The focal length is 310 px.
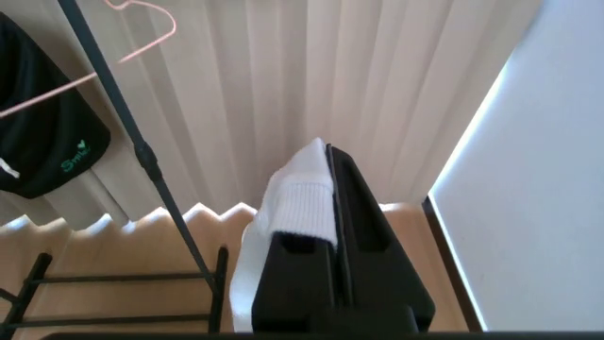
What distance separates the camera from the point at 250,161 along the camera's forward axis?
1209mm

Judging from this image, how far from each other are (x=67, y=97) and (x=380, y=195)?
3.880ft

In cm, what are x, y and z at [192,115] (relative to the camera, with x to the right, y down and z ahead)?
(-35.6, -18.4, 102.1)

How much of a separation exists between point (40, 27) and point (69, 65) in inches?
4.18

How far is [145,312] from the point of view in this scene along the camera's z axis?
45.81 inches

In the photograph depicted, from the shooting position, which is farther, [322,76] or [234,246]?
[234,246]

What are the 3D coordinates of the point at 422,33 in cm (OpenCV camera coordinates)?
(34.4, -38.2, 84.4)

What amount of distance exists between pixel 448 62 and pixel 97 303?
4.976 ft

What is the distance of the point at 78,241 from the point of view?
133.6cm

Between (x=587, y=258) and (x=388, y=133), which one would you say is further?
(x=388, y=133)

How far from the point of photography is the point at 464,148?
1141mm

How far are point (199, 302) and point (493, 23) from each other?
135.2 centimetres

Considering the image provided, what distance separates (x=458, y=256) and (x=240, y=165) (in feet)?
3.097

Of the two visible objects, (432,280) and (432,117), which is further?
(432,280)

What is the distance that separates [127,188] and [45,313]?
0.547m

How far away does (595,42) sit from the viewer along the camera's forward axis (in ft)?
2.135

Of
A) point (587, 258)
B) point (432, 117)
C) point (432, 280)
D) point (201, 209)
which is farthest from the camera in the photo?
point (201, 209)

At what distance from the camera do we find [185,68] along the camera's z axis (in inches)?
35.59

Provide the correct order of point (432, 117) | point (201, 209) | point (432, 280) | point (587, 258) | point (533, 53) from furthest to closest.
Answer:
point (201, 209)
point (432, 280)
point (432, 117)
point (533, 53)
point (587, 258)

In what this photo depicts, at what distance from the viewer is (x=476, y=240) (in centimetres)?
108.7

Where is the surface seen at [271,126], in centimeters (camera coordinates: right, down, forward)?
(-9.8, -15.7, 108.0)

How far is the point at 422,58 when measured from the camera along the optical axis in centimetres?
89.7

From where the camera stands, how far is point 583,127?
681mm
